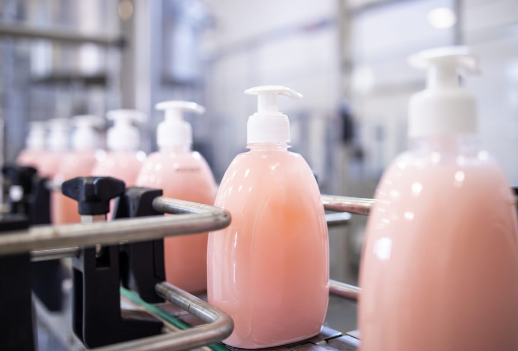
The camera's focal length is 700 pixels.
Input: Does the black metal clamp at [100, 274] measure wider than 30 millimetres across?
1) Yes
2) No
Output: 1) Yes
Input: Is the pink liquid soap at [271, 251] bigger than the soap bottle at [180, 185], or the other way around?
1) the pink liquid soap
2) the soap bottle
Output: 2) the soap bottle
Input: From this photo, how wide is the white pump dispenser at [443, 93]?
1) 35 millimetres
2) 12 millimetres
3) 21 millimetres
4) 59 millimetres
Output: 1) 35 millimetres
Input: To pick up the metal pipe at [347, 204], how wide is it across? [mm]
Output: 11 millimetres
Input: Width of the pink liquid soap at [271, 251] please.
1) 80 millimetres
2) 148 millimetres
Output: 1) 80 millimetres
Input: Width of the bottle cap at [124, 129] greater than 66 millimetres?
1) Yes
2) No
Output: 2) No
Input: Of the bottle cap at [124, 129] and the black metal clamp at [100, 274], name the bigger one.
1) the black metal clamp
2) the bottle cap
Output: 1) the black metal clamp
